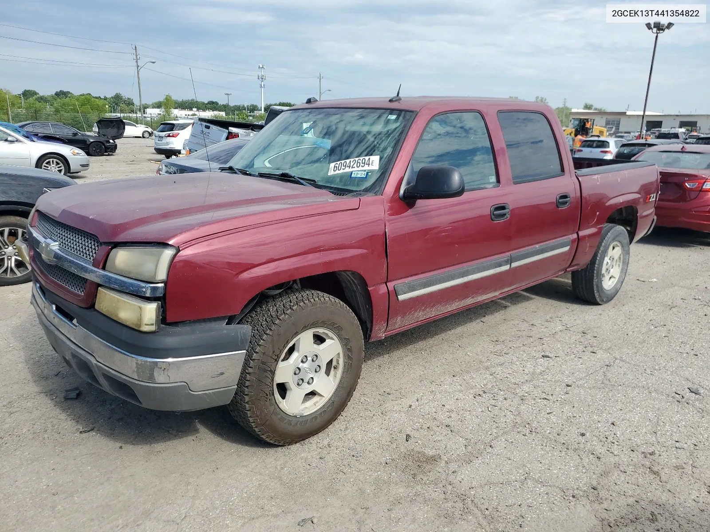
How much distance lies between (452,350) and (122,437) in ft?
8.01

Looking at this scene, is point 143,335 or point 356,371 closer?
point 143,335

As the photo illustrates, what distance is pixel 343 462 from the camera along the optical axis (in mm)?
2861

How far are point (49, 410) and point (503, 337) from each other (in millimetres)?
3356

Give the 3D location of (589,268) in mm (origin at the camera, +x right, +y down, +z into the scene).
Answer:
(2267, 28, 5316)

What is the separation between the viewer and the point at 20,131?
679 inches

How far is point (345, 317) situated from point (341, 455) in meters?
0.73

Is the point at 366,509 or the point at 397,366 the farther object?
the point at 397,366

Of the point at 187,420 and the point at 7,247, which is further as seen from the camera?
the point at 7,247

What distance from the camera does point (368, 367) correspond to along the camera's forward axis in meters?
4.01

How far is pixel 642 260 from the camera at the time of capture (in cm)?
772

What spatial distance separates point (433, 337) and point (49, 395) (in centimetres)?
282

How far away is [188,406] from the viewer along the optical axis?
2553 mm

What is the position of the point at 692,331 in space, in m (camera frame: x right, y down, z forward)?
(3.00, 0.58, 4.88)

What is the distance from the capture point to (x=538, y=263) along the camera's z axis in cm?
446

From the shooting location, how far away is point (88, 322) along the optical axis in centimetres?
261

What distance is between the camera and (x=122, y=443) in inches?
117

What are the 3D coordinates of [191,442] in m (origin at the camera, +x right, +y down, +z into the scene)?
(-0.89, 0.97, 3.00)

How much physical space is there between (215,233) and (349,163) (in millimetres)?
1237

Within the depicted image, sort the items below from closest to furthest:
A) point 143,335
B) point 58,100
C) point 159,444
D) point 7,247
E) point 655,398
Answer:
point 143,335 → point 159,444 → point 655,398 → point 7,247 → point 58,100

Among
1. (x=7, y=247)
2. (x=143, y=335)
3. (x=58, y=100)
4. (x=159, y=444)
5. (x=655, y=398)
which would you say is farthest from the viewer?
(x=58, y=100)

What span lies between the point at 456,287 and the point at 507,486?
1.42 m

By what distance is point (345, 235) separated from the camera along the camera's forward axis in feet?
9.80
